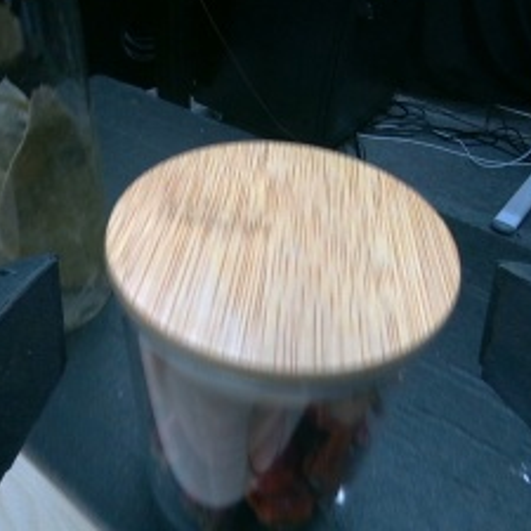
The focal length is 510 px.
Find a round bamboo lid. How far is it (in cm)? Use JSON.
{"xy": [284, 258], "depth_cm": 9.3}
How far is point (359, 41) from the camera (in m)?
1.616
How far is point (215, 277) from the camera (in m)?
0.089
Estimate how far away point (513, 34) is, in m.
1.818
